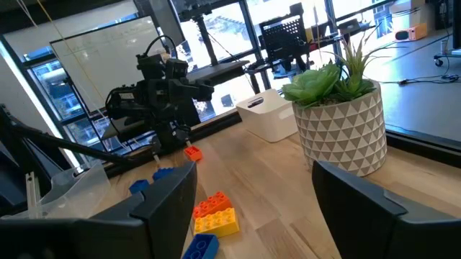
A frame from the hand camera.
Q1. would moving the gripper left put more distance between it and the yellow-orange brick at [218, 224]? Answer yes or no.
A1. No.

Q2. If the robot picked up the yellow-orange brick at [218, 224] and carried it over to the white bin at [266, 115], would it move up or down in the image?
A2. Up.

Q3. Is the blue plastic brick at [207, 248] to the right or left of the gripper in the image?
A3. Left.

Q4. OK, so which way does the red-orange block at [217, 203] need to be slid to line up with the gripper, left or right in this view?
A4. Right.

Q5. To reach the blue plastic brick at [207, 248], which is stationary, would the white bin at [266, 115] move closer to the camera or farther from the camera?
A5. Closer.

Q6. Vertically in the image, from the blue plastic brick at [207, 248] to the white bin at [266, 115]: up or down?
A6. Up.

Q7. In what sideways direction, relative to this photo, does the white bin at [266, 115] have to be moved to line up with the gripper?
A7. Left.

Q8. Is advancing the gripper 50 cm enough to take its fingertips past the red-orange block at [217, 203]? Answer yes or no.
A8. Yes.

